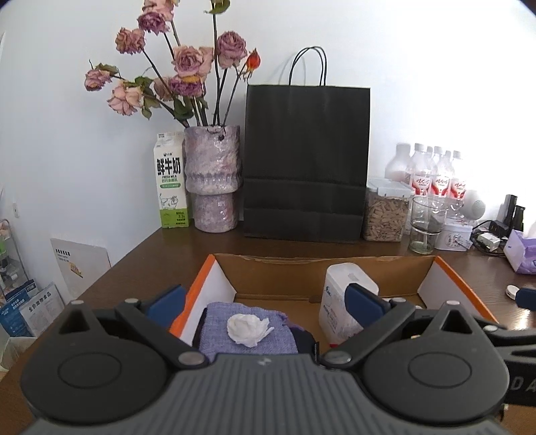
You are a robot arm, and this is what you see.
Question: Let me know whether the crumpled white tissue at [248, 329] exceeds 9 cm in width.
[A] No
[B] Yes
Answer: A

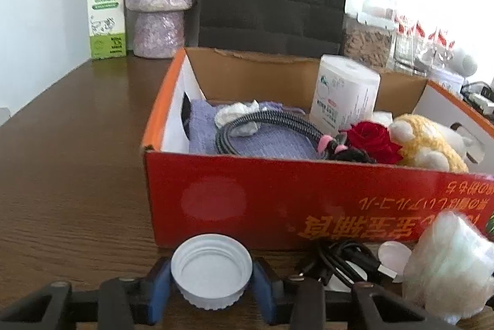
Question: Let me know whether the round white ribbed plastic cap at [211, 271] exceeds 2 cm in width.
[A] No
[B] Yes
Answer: B

